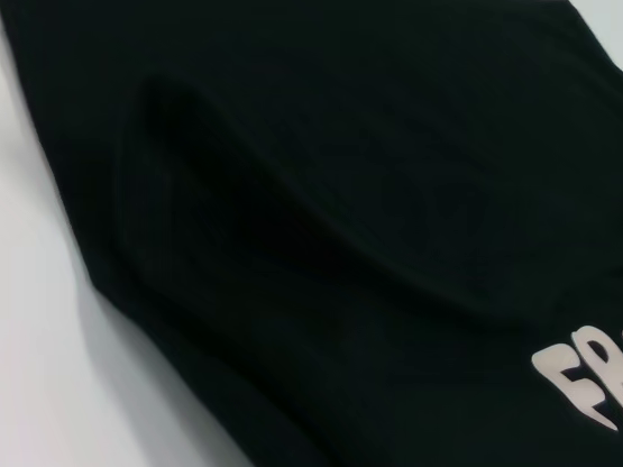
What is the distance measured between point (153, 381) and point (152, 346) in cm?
1.4

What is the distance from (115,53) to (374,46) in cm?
16.2

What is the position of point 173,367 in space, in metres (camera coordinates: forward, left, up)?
(0.237, 0.048, -0.046)

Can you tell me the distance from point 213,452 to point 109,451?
0.03 metres

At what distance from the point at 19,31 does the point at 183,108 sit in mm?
81

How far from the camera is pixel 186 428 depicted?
8.82 inches

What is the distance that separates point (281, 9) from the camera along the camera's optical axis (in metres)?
0.39

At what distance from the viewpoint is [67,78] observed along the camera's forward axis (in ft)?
0.96

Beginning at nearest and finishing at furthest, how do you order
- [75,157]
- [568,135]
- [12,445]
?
1. [12,445]
2. [75,157]
3. [568,135]

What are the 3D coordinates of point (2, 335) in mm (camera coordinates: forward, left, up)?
(217, 96, -32)

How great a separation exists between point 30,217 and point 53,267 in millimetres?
23

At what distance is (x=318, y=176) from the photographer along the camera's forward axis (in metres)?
0.32

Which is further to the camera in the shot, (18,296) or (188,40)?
(188,40)

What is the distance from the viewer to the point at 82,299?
237 mm

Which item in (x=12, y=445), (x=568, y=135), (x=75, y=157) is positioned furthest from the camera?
(x=568, y=135)

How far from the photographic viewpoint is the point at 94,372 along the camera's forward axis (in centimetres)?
22.2

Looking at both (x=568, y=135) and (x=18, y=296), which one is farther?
(x=568, y=135)

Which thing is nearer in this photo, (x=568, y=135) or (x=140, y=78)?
(x=140, y=78)

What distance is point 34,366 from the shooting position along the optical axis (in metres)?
0.21

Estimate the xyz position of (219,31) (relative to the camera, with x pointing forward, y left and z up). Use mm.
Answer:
(359, 48, 105)

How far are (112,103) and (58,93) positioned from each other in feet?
0.07

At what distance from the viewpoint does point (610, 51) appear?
624 millimetres

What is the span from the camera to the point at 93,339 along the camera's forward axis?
22.9cm
